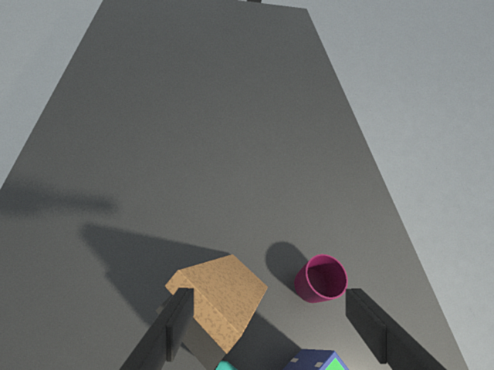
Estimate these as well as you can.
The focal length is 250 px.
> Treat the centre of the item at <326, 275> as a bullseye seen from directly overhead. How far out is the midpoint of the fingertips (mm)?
114 millimeters
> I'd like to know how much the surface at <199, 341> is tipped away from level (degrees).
0°
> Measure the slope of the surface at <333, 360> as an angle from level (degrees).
1°
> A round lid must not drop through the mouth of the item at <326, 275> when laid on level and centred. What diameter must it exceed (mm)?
46 millimeters
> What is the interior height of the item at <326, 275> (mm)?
50 millimeters
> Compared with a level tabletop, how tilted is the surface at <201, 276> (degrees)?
62°
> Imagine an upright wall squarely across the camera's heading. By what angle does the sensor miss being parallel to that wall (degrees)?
56°
